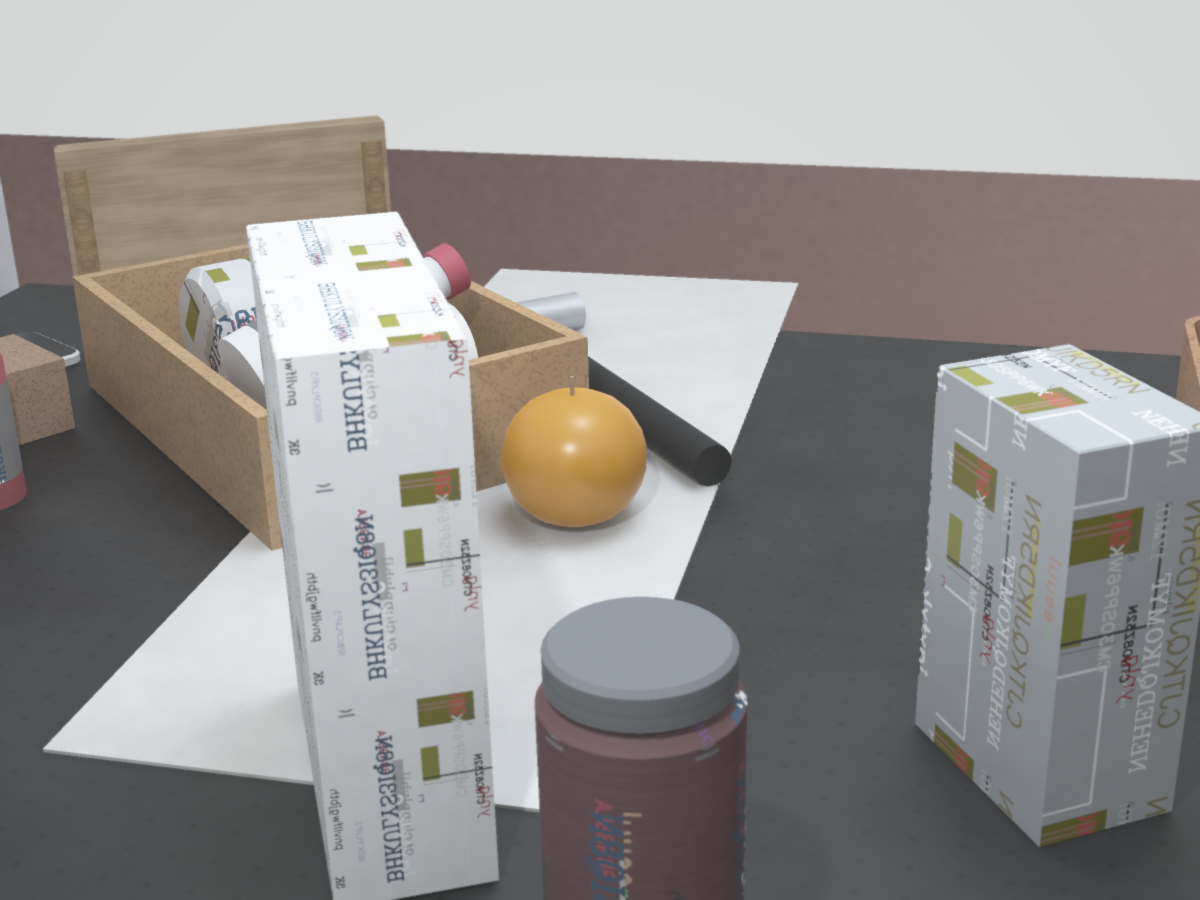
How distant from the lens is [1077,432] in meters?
0.566

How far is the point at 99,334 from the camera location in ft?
3.393

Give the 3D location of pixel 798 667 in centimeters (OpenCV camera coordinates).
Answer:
(9.0, 9.8, 73.9)

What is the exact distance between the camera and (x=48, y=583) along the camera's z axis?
0.831 meters

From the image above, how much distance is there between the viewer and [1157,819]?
630 mm

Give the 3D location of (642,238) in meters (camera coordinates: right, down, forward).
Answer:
(0.121, -0.601, 4.654)

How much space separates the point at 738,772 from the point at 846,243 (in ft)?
13.706

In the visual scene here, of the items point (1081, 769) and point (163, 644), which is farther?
point (163, 644)

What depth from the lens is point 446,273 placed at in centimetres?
93.8

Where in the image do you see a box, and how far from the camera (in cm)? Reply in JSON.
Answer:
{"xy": [1060, 587], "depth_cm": 57.5}

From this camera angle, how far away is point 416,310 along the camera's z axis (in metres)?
0.543

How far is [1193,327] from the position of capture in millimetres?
911

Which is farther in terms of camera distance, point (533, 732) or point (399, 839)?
point (533, 732)

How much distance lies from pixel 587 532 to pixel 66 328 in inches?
20.65

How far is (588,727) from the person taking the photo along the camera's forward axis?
473mm

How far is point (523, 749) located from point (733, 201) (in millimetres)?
4432

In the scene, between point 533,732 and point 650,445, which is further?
point 650,445

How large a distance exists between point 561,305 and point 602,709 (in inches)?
27.65
